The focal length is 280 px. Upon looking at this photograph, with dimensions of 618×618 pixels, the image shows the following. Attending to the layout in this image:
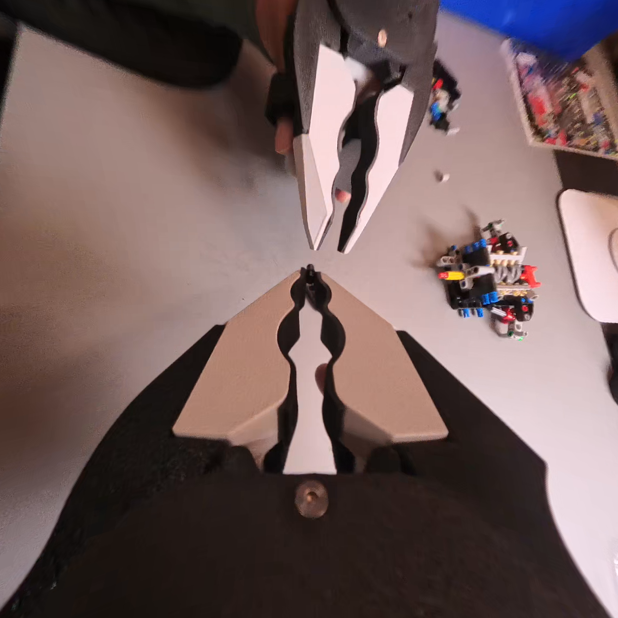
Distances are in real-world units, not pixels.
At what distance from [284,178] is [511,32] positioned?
429 mm

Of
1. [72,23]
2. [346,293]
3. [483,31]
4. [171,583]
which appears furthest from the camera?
[483,31]

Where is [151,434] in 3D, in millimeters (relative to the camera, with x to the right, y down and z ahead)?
(-35, 28, 65)

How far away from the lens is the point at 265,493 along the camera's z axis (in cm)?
5.1

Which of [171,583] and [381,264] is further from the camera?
[381,264]

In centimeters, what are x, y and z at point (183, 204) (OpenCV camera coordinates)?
(-9.6, -8.0, 21.5)

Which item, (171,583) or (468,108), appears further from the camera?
(468,108)

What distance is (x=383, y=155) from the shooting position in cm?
17.0

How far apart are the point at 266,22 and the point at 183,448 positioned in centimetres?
22.7

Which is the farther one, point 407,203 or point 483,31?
point 483,31

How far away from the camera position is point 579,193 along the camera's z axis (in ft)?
1.159

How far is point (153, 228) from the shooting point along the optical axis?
0.206 m

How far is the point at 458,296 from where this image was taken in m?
0.263

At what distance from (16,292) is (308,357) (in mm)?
190

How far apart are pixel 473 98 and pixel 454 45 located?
0.257ft

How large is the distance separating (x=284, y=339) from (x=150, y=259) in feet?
0.508

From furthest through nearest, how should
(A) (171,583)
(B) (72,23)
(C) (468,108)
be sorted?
(C) (468,108)
(B) (72,23)
(A) (171,583)

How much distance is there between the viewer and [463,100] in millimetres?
331

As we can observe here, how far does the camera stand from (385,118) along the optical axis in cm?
16.3

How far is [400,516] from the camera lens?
0.159ft

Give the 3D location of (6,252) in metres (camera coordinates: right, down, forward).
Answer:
(-0.188, -0.036, 0.179)

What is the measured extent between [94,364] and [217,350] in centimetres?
14.4

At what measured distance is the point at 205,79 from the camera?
0.233 meters
